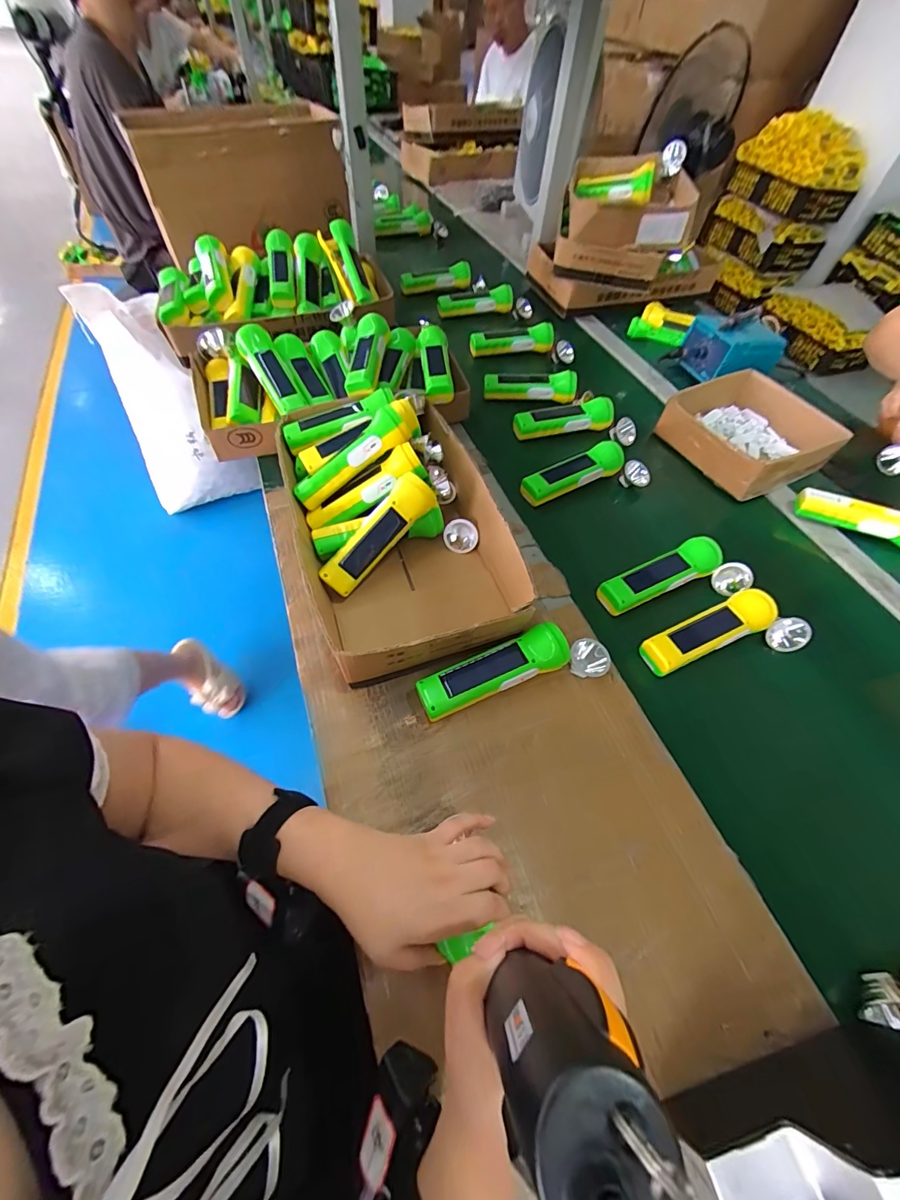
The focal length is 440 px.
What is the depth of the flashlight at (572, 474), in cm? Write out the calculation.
Edges: (523, 497), (623, 451)
True size: about 16.6 cm
Size in pixels = sqrt((623 - 523)^2 + (497 - 451)^2) = 110 px
Depth = focal length * true size / size in pixels = 440 * 16.6 / 110 = 66.4 cm
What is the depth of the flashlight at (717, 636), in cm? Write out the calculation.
Edges: (643, 660), (775, 601)
True size: about 17.0 cm
Size in pixels = sqrt((775 - 643)^2 + (660 - 601)^2) = 145 px
Depth = focal length * true size / size in pixels = 440 * 17.0 / 145 = 51.6 cm
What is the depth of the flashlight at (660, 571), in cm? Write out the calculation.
Edges: (602, 606), (720, 546)
True size: about 16.8 cm
Size in pixels = sqrt((720 - 602)^2 + (606 - 546)^2) = 132 px
Depth = focal length * true size / size in pixels = 440 * 16.8 / 132 = 56.0 cm
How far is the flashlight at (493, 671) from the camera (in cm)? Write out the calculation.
Edges: (421, 703), (566, 638)
True size: about 17.1 cm
Size in pixels = sqrt((566 - 421)^2 + (703 - 638)^2) = 159 px
Depth = focal length * true size / size in pixels = 440 * 17.1 / 159 = 47.3 cm
